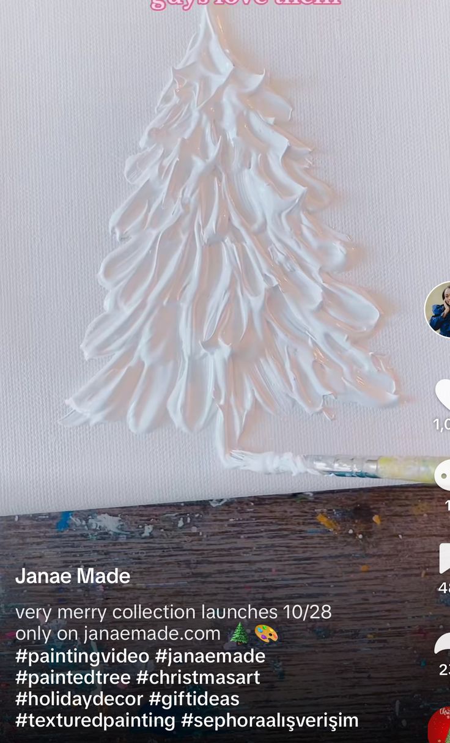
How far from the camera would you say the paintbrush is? 37.3 centimetres
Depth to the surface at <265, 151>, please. 37.8 centimetres
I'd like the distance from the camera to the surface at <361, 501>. 37.5 centimetres
